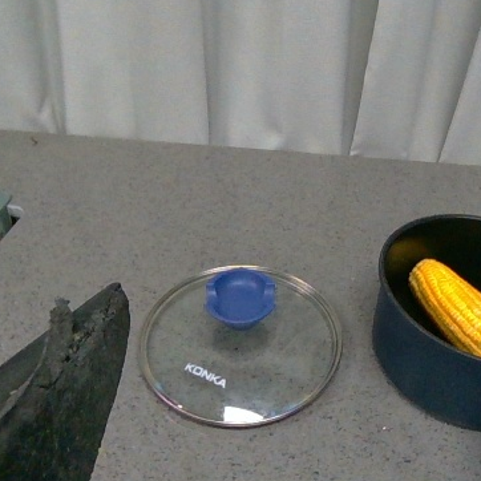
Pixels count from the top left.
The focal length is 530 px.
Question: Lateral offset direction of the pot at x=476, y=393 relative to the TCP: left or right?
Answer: I'd say right.

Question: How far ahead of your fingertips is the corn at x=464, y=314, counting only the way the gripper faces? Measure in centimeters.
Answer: About 23.1 centimeters, forward only.

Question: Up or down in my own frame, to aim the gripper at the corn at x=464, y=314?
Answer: Move down.

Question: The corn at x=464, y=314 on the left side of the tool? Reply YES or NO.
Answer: NO

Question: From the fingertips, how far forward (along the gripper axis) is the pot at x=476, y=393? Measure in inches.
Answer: Still 6.8 inches.

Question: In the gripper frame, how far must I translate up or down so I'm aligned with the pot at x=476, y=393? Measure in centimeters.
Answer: Shift 22.7 centimeters down.

